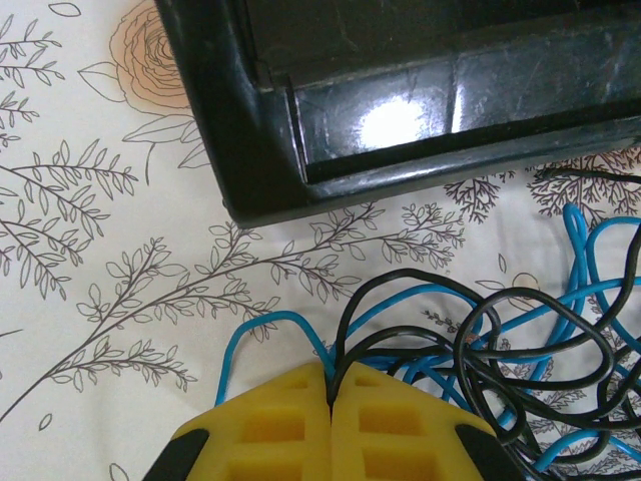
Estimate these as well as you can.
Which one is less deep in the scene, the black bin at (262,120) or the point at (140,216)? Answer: The black bin at (262,120).
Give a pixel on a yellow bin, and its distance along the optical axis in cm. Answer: I can't see the yellow bin here.
